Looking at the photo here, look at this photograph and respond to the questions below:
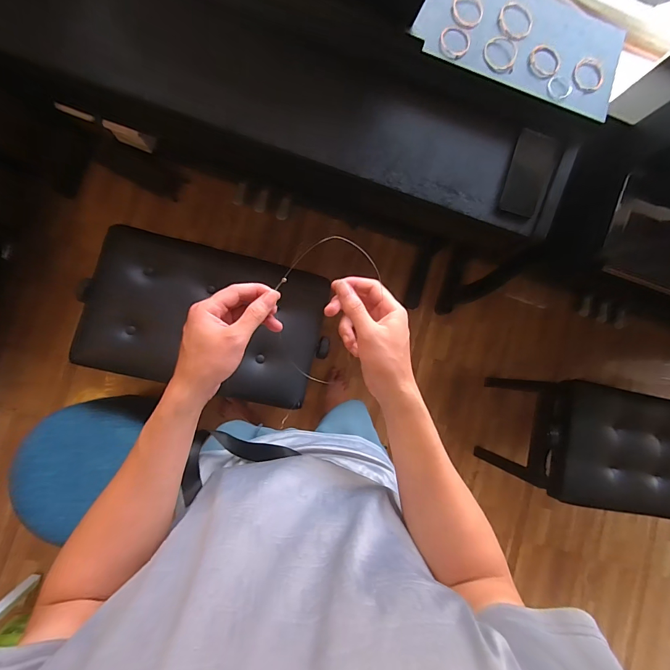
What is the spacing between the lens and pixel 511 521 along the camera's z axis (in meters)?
1.60

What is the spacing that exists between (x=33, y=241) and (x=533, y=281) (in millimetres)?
2061

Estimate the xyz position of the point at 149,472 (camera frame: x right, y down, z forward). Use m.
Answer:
(-0.180, 0.133, 0.351)

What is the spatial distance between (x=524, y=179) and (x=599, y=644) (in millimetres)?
748

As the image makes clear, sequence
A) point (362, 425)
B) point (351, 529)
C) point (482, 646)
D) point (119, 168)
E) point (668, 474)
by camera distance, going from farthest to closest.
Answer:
1. point (119, 168)
2. point (668, 474)
3. point (362, 425)
4. point (351, 529)
5. point (482, 646)

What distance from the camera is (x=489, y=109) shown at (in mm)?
702

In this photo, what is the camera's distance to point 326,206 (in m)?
1.54

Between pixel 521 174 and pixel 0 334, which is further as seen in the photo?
pixel 0 334

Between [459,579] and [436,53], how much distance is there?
811 mm

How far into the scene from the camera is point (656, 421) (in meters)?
1.15

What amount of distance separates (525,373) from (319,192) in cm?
123.6

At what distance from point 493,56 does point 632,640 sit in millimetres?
2547

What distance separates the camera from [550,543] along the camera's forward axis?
1.61 metres

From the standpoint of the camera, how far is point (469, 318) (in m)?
1.58

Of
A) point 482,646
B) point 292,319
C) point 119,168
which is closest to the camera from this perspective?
point 482,646

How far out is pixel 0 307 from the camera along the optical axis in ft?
4.57

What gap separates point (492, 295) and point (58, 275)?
5.864 ft

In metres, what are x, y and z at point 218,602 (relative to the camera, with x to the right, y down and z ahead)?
(-0.075, 0.171, 0.231)

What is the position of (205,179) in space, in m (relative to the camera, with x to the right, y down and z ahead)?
(-0.528, -0.634, 1.481)

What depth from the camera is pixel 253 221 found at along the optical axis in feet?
4.97

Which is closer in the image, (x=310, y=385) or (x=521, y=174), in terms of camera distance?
(x=521, y=174)

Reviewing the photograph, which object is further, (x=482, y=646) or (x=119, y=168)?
(x=119, y=168)

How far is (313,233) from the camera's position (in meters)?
1.55
